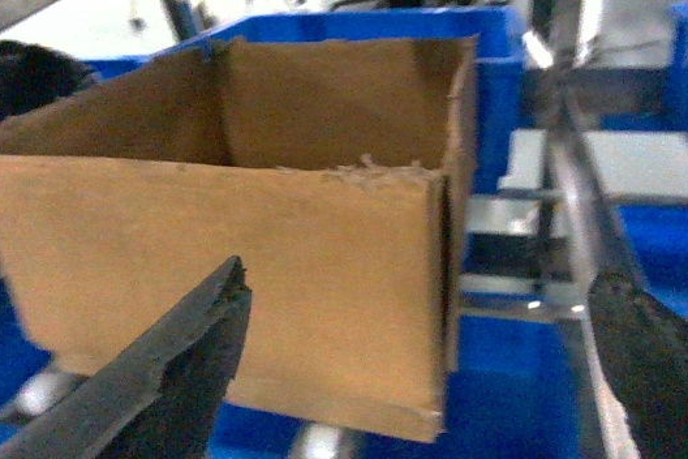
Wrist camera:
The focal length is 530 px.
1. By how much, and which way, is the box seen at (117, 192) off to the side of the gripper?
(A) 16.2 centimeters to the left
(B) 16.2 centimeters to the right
(A) 16.2 centimeters to the left
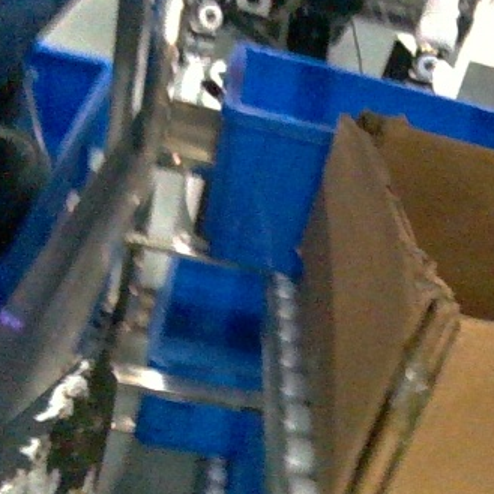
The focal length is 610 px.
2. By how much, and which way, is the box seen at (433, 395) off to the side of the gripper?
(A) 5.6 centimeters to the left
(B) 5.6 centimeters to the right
(B) 5.6 centimeters to the right
